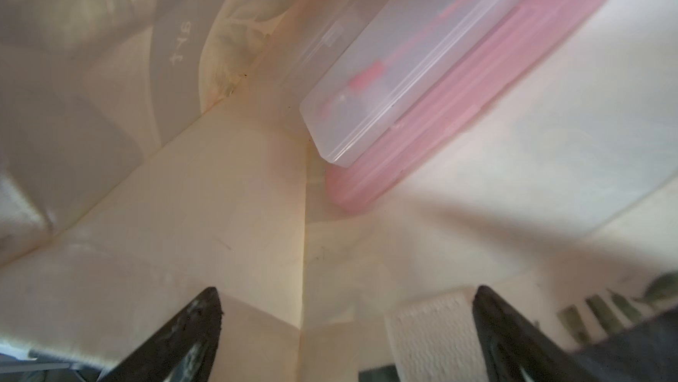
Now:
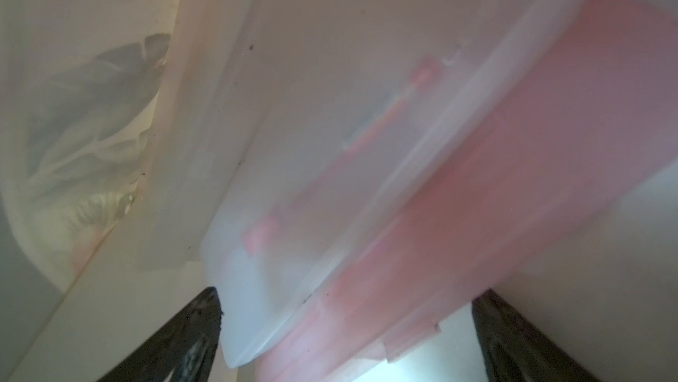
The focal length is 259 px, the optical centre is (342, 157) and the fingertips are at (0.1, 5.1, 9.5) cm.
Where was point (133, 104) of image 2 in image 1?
[279, 7]
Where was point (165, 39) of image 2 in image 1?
out of view
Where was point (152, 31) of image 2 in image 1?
out of view
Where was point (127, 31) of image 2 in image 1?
out of view
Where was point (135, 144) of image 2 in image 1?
[261, 39]
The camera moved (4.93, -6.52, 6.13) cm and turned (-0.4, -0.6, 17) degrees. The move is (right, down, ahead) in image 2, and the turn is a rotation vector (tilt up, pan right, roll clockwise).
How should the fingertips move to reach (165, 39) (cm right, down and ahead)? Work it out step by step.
In image 1: out of view, so can't triangulate
Estimated depth ≈ 17.2 cm
Right of the camera ≈ -11.8 cm
Down from the camera ≈ -7.3 cm
From the fingertips = (right, down, depth) − fingertips = (-11.8, -7.3, 17.2) − (0.1, 5.1, 9.5) = (-11.9, -12.4, 7.7) cm
Would the fingertips close on that exact spot? no
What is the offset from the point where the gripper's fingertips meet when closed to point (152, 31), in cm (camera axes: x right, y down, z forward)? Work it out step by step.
In image 1: out of view, so can't triangulate
Estimated depth ≈ 16.5 cm
Right of the camera ≈ -12.2 cm
Down from the camera ≈ -7.5 cm
From the fingertips = (right, down, depth) − fingertips = (-12.2, -7.5, 16.5) − (0.1, 5.1, 9.5) = (-12.3, -12.6, 7.0) cm
Would the fingertips close on that exact spot? no
